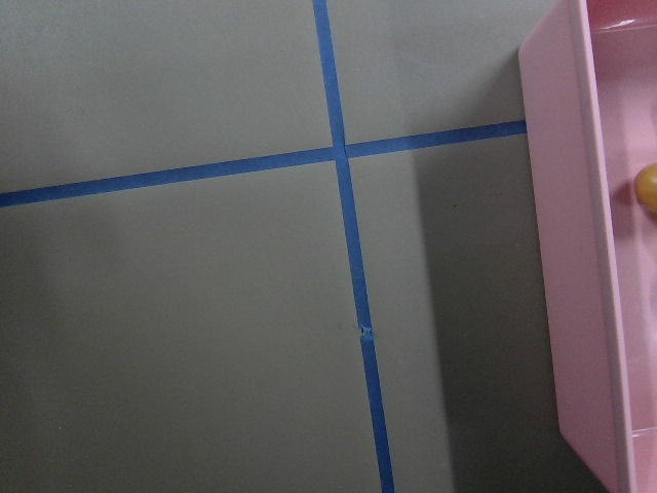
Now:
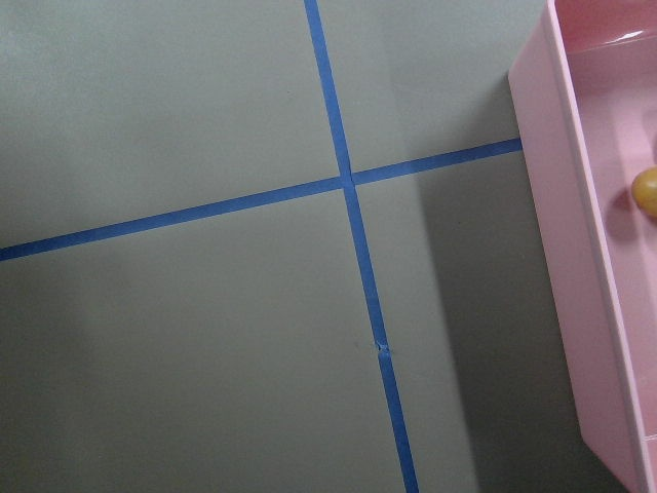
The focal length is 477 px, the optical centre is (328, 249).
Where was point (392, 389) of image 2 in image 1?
[373, 373]
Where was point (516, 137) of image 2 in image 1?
[521, 119]
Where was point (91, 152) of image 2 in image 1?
[60, 100]
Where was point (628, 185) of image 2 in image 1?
[631, 178]
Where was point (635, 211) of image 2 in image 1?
[635, 205]
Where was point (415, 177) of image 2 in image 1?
[412, 153]
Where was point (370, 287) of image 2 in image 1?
[357, 266]
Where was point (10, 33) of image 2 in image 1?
out of view
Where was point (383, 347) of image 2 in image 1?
[366, 330]
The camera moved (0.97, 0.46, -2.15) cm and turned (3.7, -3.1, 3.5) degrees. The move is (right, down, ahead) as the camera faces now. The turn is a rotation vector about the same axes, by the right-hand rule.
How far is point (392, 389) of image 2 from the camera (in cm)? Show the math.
Match in image 1: (373, 373)
Lens distortion: small
With the camera's turn undone = (373, 373) rotated by (-3.7, 3.1, -3.5) degrees = (409, 404)
Shift in x = 409 - 392 = 17 px
Pixels from centre = 409 - 328 = 81 px
Depth = (focal length * move right - pixels from centre * move ahead) / shift = (477 * 0.97 - 81 * (-2.15)) / 17 = (462.69 - (-174.15)) / 17 = 636.84 / 17 = 37.5 cm
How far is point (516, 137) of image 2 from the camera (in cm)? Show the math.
Match in image 1: (521, 119)
Lens distortion: small
With the camera's turn undone = (521, 119) rotated by (-3.7, 3.1, -3.5) degrees = (541, 137)
Shift in x = 541 - 516 = 25 px
Pixels from centre = 541 - 328 = 213 px
Depth = (focal length * move right - pixels from centre * move ahead) / shift = (477 * 0.97 - 213 * (-2.15)) / 25 = (462.69 - (-457.95)) / 25 = 920.64 / 25 = 36.8 cm
